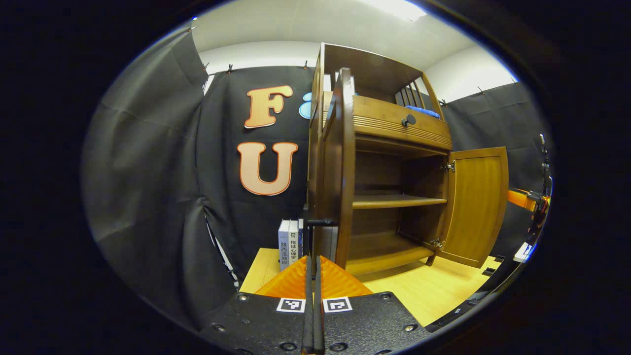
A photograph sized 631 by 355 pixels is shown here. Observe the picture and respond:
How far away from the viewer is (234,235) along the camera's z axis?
855mm

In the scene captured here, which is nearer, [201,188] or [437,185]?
[437,185]

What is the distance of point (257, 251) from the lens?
2.882ft

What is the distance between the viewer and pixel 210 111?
0.723 m

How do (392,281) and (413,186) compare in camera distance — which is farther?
(413,186)

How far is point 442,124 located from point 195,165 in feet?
4.052

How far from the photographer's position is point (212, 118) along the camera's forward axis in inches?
28.79

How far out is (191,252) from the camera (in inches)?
20.79

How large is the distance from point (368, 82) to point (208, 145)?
1.062m

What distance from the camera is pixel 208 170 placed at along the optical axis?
2.418ft

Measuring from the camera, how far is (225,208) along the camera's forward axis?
0.805 metres

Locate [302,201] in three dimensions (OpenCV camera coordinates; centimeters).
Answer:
(-6.3, 13.3, 87.5)

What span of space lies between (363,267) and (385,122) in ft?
1.953

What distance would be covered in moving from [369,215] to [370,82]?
939mm

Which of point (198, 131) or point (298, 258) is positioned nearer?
point (298, 258)

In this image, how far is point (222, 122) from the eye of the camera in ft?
2.517

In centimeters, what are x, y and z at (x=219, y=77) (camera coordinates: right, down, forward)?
(-66.0, -82.3, 72.1)
